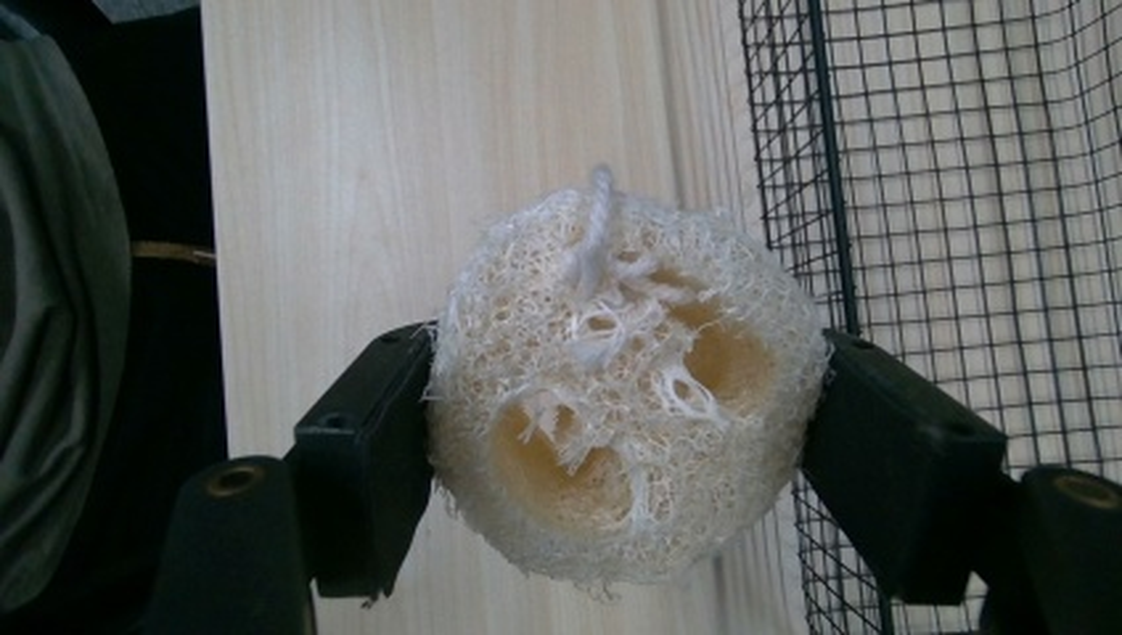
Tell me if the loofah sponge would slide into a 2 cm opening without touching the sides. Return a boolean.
false
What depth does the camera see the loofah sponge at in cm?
The photo places the loofah sponge at a depth of 6.9 cm.
